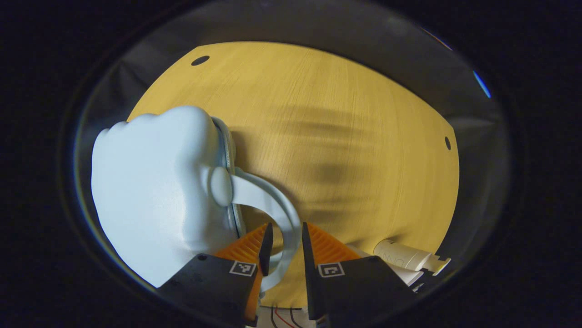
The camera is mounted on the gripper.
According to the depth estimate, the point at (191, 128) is 3.4 inches from the camera.
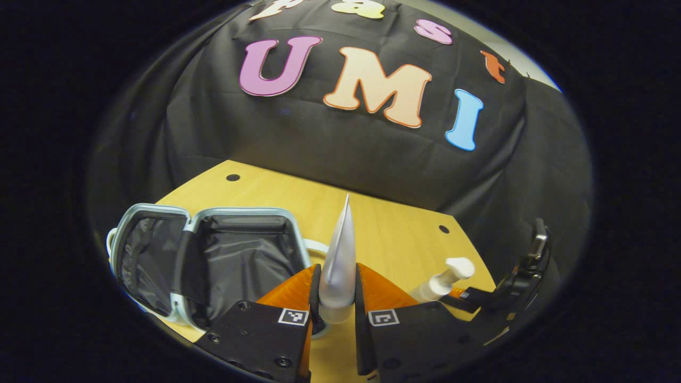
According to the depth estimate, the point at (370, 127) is 20.1 inches from the camera.
